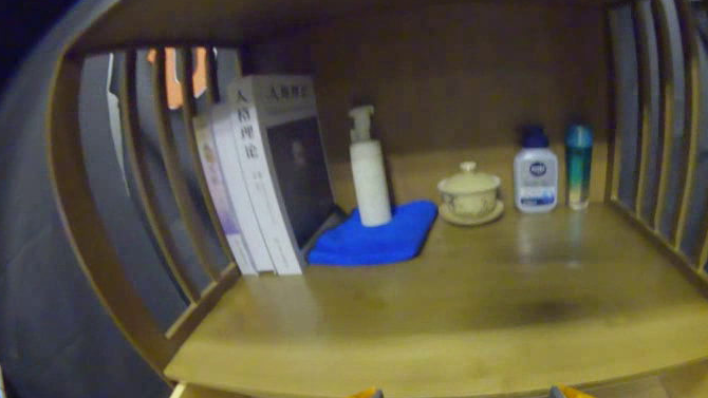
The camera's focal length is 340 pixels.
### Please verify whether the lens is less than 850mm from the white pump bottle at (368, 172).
yep

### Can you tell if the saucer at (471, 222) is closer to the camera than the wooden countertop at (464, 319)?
nope

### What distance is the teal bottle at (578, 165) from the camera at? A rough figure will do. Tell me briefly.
394mm.

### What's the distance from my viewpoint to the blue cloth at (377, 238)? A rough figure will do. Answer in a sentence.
The camera is 407mm from the blue cloth at (377, 238).

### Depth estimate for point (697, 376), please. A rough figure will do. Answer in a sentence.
It's 125mm away.

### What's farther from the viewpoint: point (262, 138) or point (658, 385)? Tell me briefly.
Point (262, 138).

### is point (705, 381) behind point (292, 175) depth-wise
nope

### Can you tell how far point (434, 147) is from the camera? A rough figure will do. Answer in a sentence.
That's 465mm.

